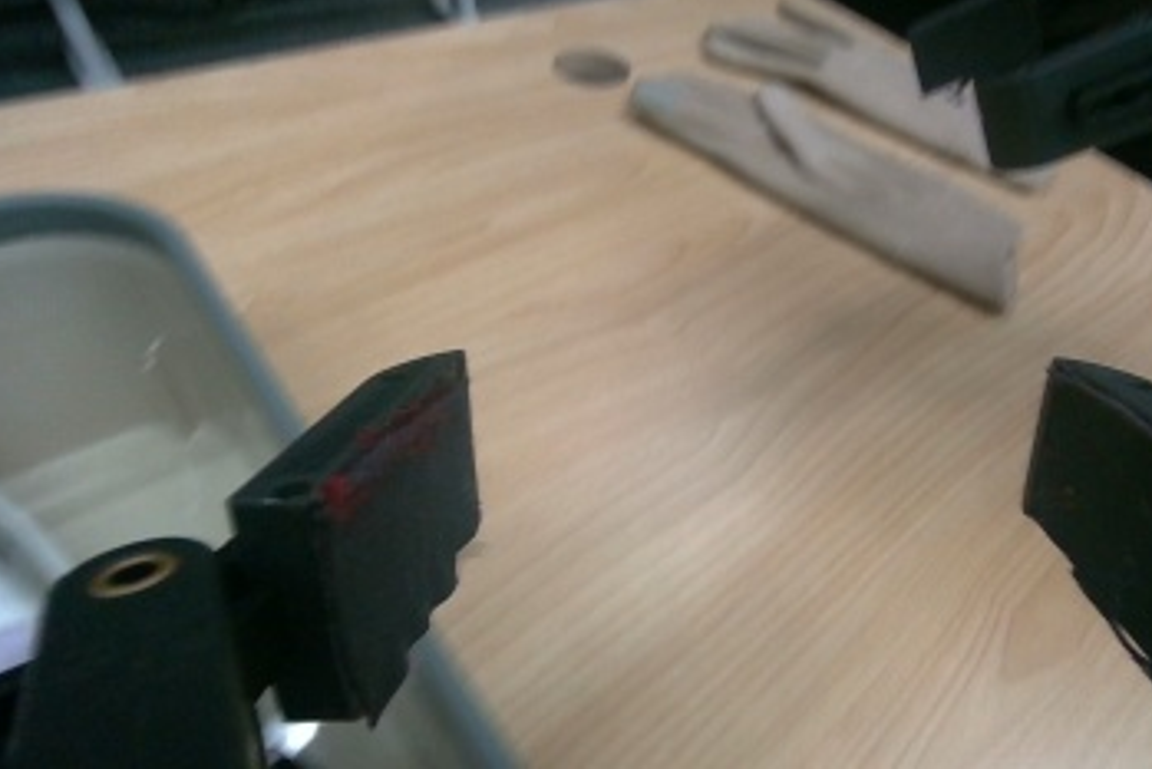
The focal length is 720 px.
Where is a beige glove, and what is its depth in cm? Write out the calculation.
Pixel: (906, 216)
Opposite edges: (664, 76), (1014, 275)
Size in pixels = √((1014 - 664)² + (275 - 76)²) = 403 px
Physical size ≈ 22.8 cm
Depth = focal length · physical size / size in pixels = 720 · 22.8 / 403 = 40.7 cm
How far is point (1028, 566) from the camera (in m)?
0.26
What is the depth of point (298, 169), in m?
0.34
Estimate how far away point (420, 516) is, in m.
0.08
